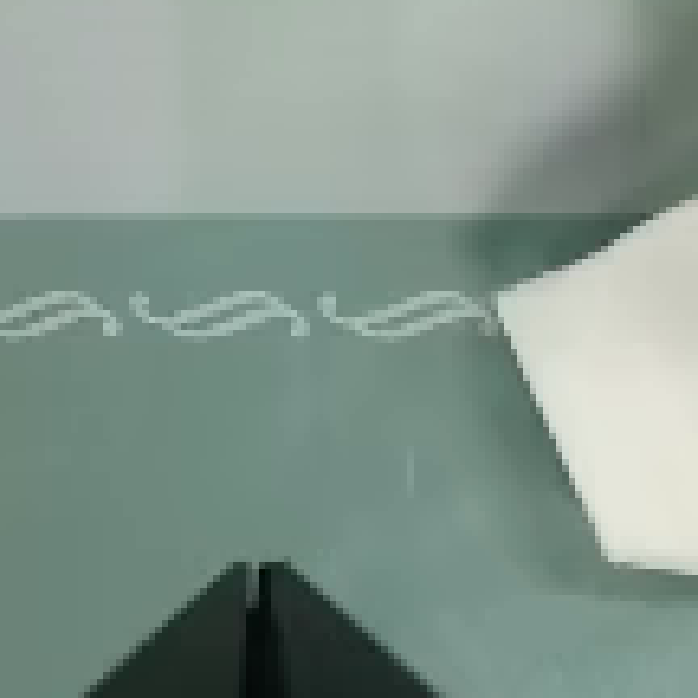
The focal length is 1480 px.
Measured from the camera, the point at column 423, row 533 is 12 in away.
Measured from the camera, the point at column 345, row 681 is 6 in away.
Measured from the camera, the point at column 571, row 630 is 12 in away.
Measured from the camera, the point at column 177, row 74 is 11 in away.
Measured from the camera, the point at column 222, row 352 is 11 in away.
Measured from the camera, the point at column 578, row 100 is 11 in away.
